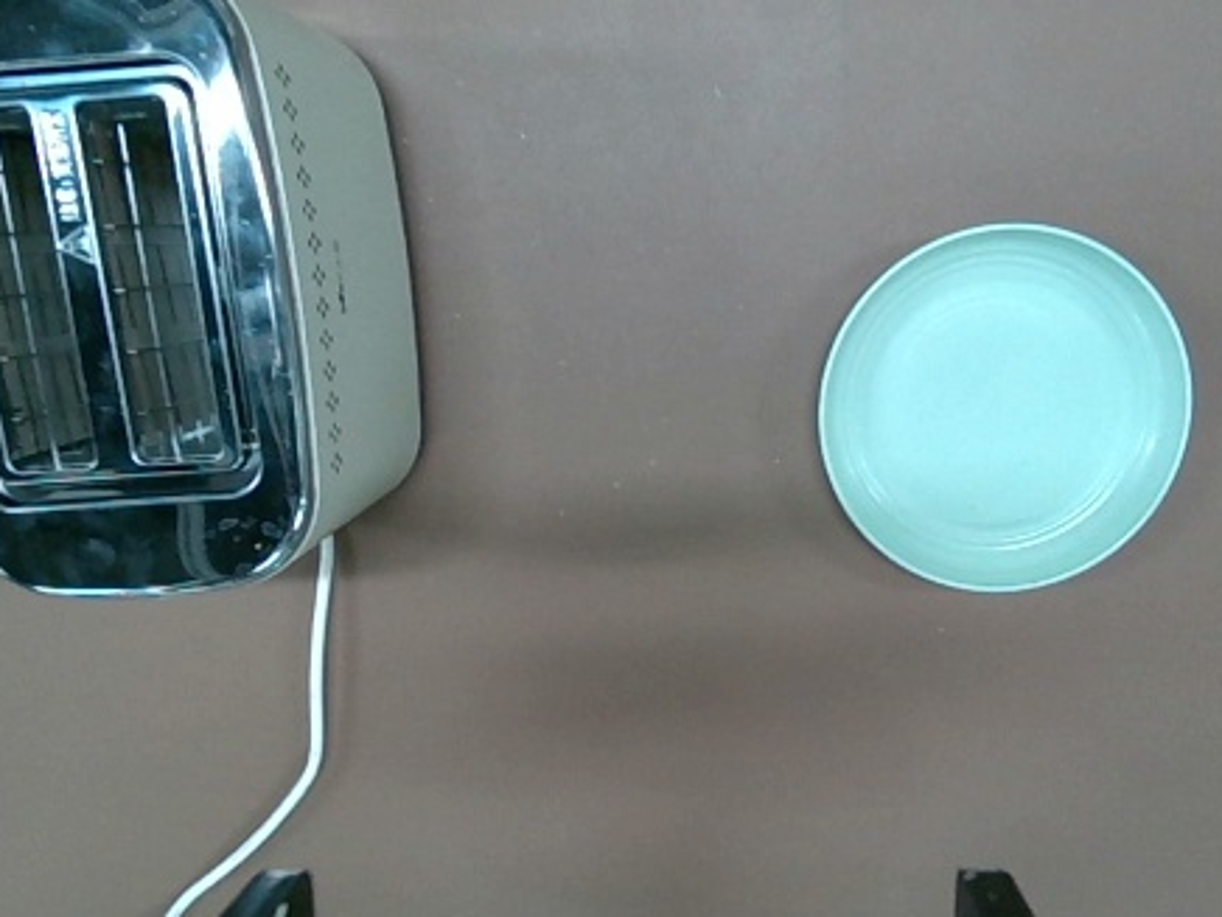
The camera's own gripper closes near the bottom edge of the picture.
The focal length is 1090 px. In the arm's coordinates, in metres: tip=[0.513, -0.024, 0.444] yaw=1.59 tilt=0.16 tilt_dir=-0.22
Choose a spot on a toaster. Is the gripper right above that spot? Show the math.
Toaster: pixel (141, 183)
Spot straight below the gripper: (717, 401)
Gap right in the image ~ -0.223 m
Gap up in the image ~ 0.118 m
Image right, in the arm's axes = (cos(yaw), sin(yaw)) = (cos(1.59), sin(1.59)) = (-0.019, 1.000)
Image up, in the arm's axes = (-sin(yaw), cos(yaw)) = (-1.000, -0.019)
Move = gap right * image right + gap up * image up = -0.223 * (-0.019, 1.000) + 0.118 * (-1.000, -0.019) = (-0.114, -0.225) m
Goal = tip + move = (0.513, -0.024) + (-0.114, -0.225) = (0.399, -0.249) m
Length of the move = sqrt((-0.114)**2 + (-0.225)**2) = 0.252 m
Lined up (within 0.02 m)? 0.252 >= 0.02, so no
